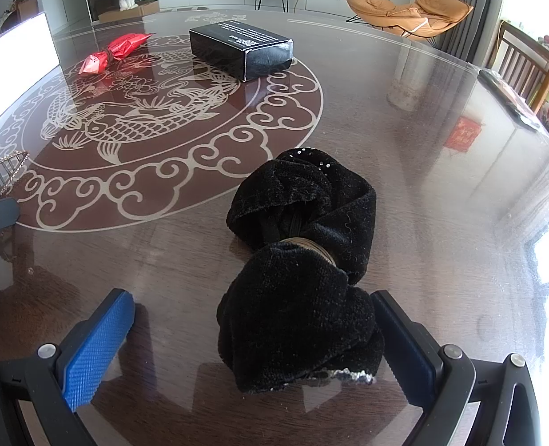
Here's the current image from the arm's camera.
camera-to-point (438,196) distance ... 16.4 centimeters
larger camera distance point (193,258) or point (212,146) ... point (212,146)
distance camera to point (219,402) ... 9.1 centimeters
